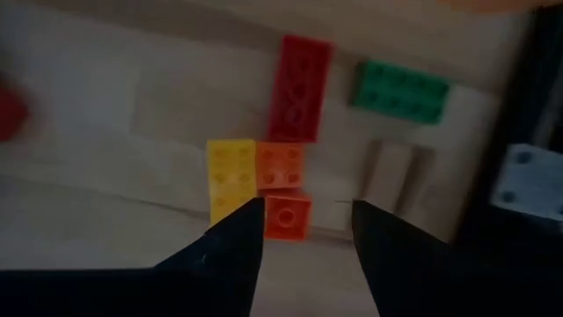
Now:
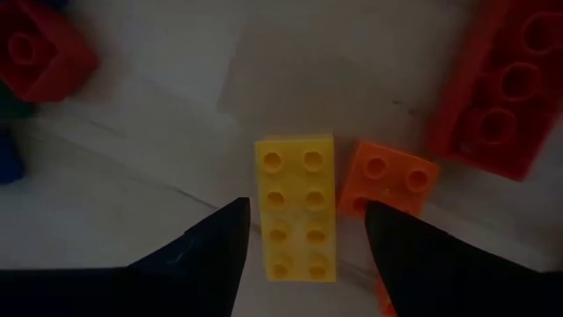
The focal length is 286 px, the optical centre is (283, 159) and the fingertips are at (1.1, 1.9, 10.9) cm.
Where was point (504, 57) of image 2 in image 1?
[292, 77]
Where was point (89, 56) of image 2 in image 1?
[19, 108]
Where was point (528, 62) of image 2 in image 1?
[302, 79]
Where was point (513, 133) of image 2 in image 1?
[306, 117]
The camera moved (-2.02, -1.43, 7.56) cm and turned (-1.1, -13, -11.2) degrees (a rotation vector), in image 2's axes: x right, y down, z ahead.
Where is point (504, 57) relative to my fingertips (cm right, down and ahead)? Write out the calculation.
In image 1: (292, 77)
Lens distortion: small
Without the rotation = (292, 77) rotated by (1.1, 13, 11.2) degrees = (376, 78)
Parallax in x = 376 − 504 = -128 px
Pixels from centre = 376 − 283 = 93 px
Depth = (focal length × move right − pixels from centre × move ahead) ÷ parallax = (286 × (-2.02) − 93 × 7.56) ÷ (-128) = (-577.72 − 703.08) ÷ (-128) = -1280.8 ÷ (-128) = 10.0 cm
Right of the camera = (x − centre x) × depth ÷ focal length = (504 − 283) × 10.0 ÷ 286 = 7.7 cm
Down from the camera = (y − centre y) × depth ÷ focal length = (57 − 159) × 10.0 ÷ 286 = -3.6 cm
Offset = (right, down, depth) − fingertips = (7.7, -3.6, 10.0) − (1.1, 1.9, 10.9) = (6.6, -5.5, -0.9) cm
Between the fingers? no
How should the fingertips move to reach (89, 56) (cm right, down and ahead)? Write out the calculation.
In image 1: (19, 108)
Lens distortion: small
Without the rotation = (19, 108) rotated by (1.1, 13, 11.2) degrees = (131, 73)
Parallax in x = 131 − 89 = 42 px
Pixels from centre = 131 − 283 = -152 px
Depth = (focal length × move right − pixels from centre × move ahead) ÷ parallax = (286 × (-2.02) − (-152) × 7.56) ÷ 42 = (-577.72 − (-1149.12)) ÷ 42 = 571.4 ÷ 42 = 13.6 cm
Right of the camera ≈ -9.4 cm
Down from the camera ≈ -5.0 cm
Offset = (right, down, depth) − fingertips = (-9.4, -5.0, 13.6) − (1.1, 1.9, 10.9) = (-10.5, -6.9, 2.7) cm
Between the fingers? no
